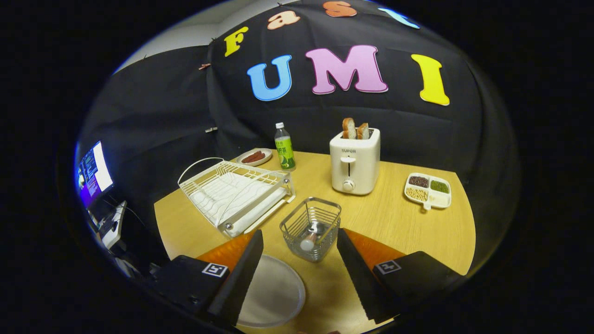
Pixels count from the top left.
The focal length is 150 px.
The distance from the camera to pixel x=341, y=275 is 20 cm.
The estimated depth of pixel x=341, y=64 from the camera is 47 cm.
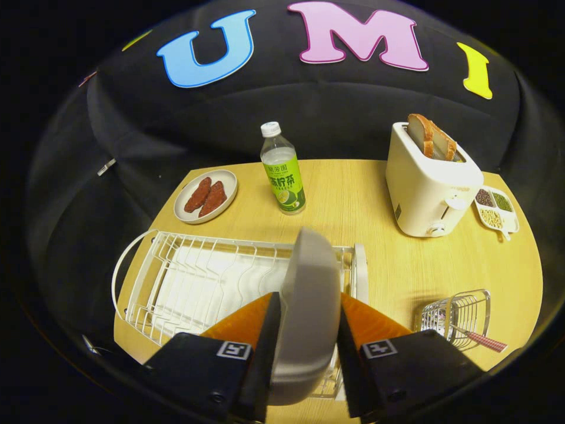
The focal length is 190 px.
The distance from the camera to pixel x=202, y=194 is 48 cm.
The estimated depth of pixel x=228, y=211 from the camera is 45 cm.
